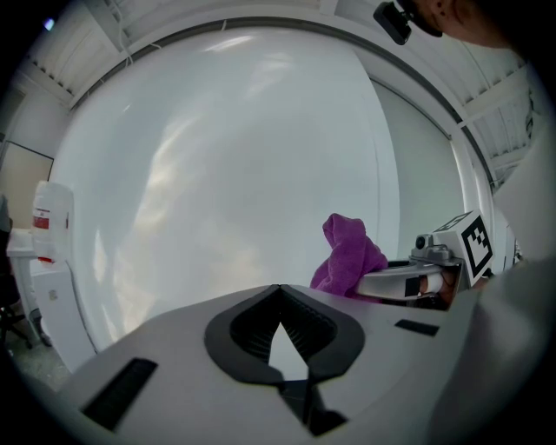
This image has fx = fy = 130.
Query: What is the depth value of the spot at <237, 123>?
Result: about 33.2 centimeters
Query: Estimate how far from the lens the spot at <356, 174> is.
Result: about 35.3 centimeters
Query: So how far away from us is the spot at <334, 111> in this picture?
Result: about 35.8 centimeters
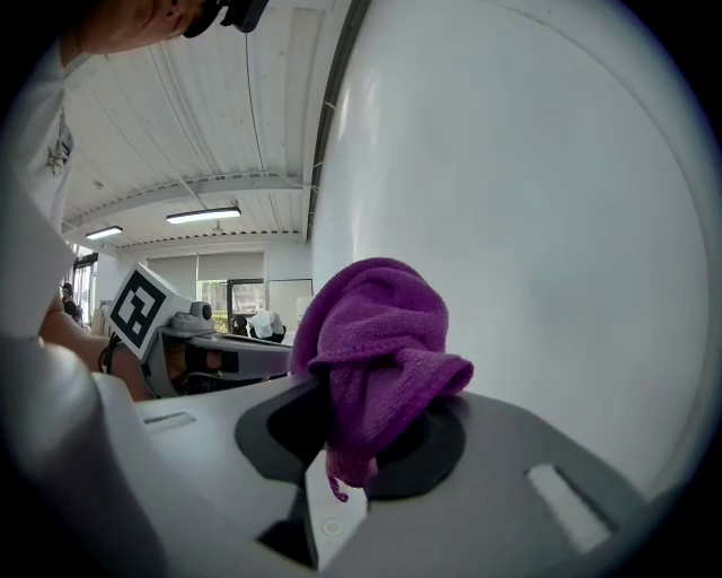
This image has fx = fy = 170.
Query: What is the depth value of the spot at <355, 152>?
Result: about 60.9 centimeters
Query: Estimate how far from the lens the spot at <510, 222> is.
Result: about 15.5 centimeters
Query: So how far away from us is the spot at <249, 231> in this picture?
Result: about 354.8 centimeters
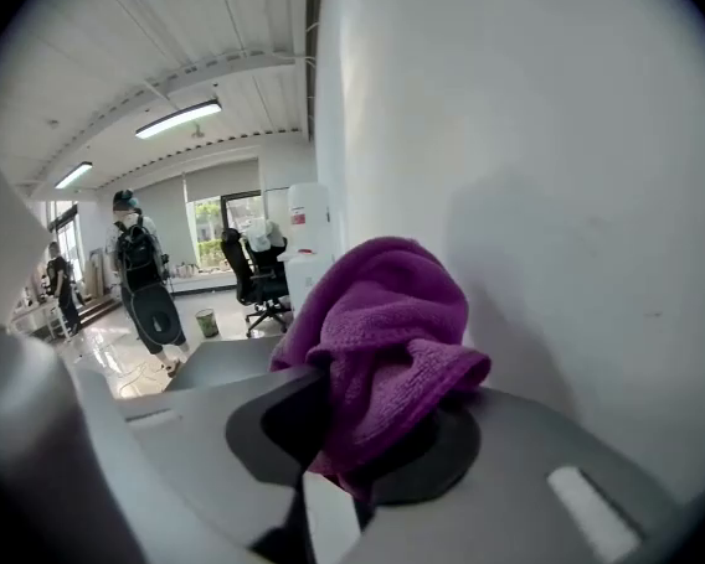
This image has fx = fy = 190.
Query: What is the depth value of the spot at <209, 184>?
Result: about 333.2 centimeters
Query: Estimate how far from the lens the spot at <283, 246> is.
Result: about 242.1 centimeters
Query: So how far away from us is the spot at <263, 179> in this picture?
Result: about 332.2 centimeters
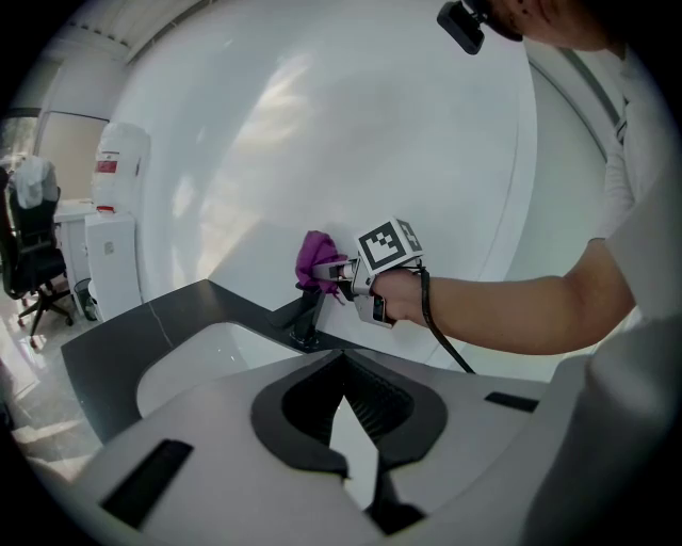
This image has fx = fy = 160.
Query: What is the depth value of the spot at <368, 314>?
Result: about 26.7 centimeters
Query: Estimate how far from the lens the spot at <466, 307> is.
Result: about 16.9 centimeters
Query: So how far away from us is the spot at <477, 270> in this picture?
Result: about 37.7 centimeters
